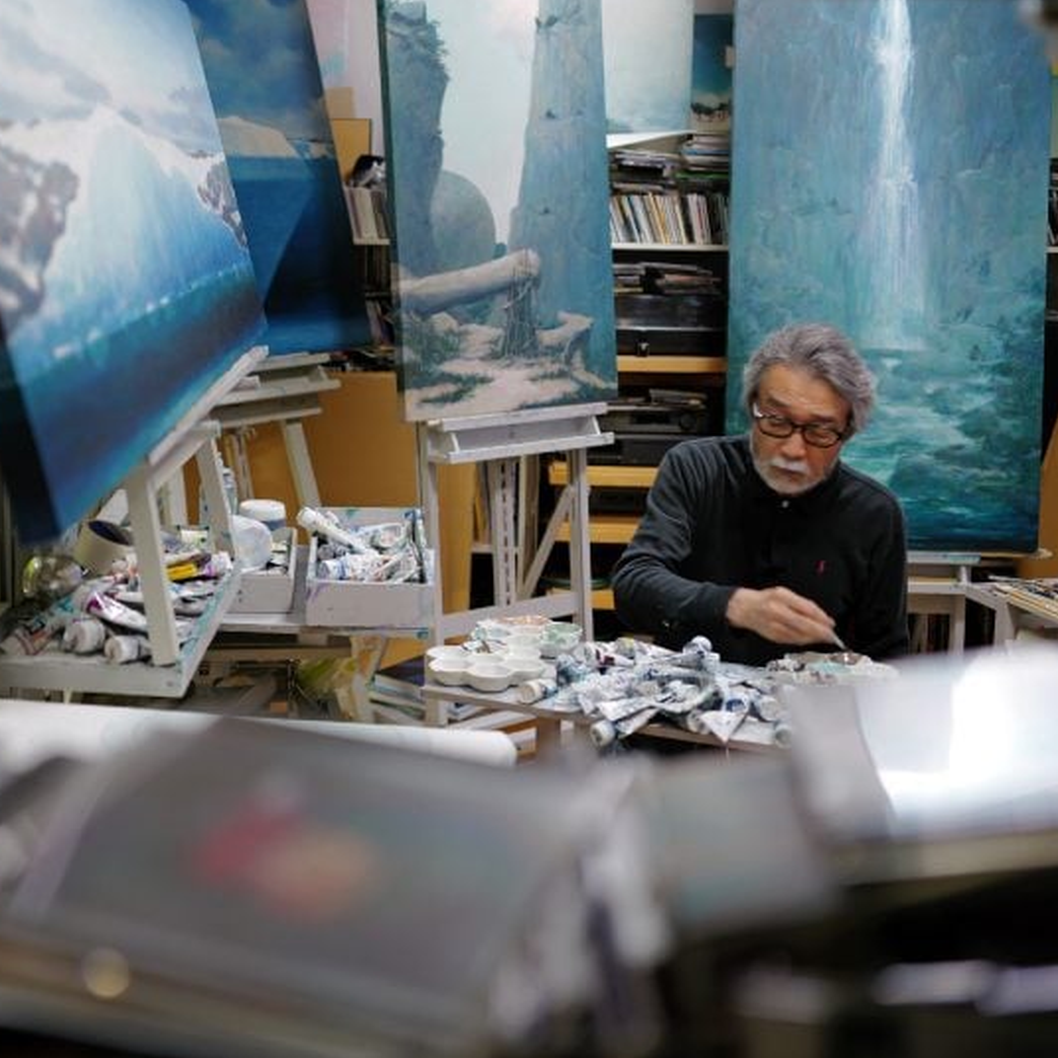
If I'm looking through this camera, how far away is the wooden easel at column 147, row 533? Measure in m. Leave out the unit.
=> 2.384
